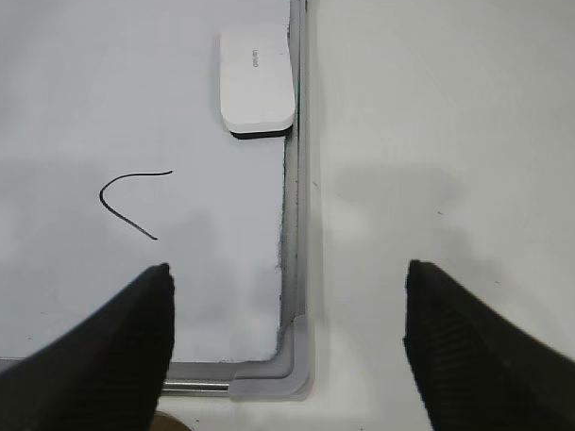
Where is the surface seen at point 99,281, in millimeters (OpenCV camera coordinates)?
(-127, 44, 318)

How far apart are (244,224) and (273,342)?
89 millimetres

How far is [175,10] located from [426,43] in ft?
0.865

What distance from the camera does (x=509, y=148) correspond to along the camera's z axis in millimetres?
387

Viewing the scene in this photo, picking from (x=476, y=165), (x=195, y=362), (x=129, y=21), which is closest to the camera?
(x=195, y=362)

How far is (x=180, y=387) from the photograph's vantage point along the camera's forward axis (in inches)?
10.99

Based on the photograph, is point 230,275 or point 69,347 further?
point 230,275

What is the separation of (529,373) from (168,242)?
0.288 m

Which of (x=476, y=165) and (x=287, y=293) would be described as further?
(x=476, y=165)

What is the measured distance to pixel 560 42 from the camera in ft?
1.513

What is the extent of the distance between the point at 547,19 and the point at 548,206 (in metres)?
0.249

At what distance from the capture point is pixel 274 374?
0.921 ft

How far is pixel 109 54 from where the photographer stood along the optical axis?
44.9cm

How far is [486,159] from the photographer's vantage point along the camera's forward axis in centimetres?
38.1

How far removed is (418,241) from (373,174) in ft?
0.222

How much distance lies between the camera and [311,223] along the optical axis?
350 millimetres

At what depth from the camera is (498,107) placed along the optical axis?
414 mm

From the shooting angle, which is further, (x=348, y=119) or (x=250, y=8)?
(x=250, y=8)

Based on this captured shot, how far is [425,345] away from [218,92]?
0.354 metres

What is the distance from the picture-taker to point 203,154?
1.239ft

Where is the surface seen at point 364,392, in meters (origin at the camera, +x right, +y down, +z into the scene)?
(0.047, 0.108, 0.287)

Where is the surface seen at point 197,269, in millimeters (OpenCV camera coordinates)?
(-62, 37, 321)

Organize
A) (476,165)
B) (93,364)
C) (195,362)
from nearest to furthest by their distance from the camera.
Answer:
(93,364)
(195,362)
(476,165)
